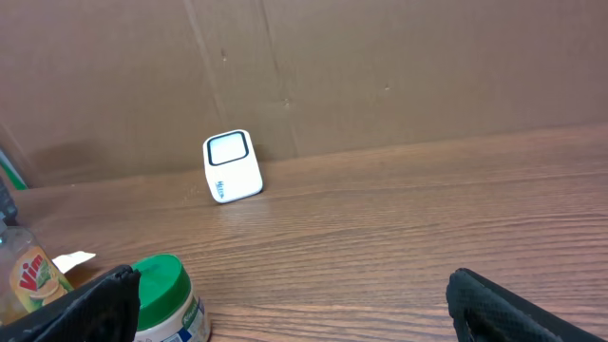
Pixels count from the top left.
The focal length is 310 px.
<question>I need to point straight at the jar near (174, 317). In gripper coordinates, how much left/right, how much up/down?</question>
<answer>0.11 metres to the left and 0.15 metres down</answer>
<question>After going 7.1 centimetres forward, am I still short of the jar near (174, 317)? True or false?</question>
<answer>True</answer>
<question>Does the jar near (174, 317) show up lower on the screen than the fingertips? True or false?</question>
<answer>True</answer>
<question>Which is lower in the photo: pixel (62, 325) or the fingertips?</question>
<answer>Pixel (62, 325)</answer>
